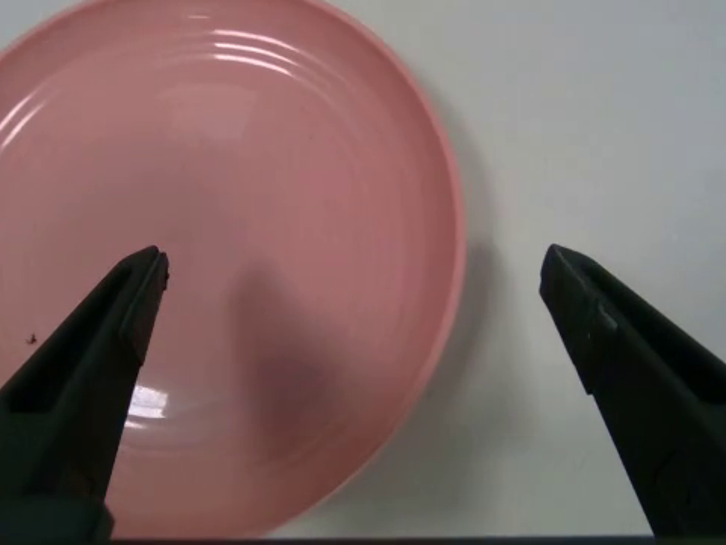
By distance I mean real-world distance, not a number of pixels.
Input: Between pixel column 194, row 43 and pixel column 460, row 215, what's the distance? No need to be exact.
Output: 11cm
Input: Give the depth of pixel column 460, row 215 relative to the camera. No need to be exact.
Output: 14cm
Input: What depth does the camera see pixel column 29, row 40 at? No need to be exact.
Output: 16cm
